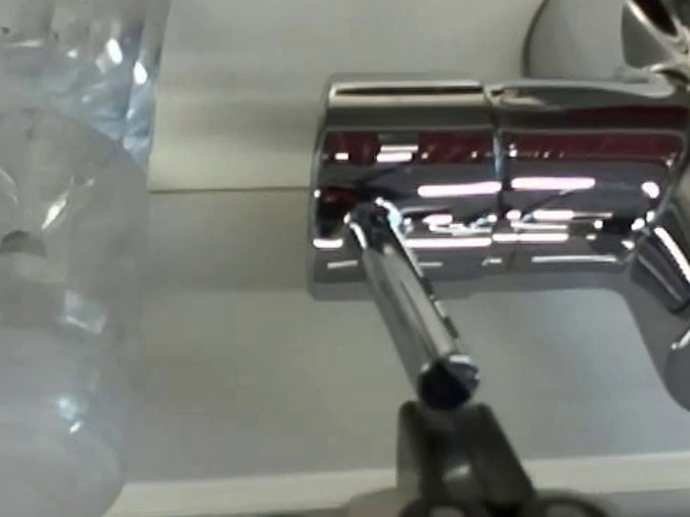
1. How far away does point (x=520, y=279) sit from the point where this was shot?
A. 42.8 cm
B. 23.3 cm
B
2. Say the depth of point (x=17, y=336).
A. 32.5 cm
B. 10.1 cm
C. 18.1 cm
C
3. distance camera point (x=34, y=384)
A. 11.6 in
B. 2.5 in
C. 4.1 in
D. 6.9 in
D
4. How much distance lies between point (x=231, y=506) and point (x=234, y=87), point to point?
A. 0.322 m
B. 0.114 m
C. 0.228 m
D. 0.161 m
B
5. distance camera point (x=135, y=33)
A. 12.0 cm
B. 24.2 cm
B
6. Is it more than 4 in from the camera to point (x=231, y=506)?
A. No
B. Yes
B
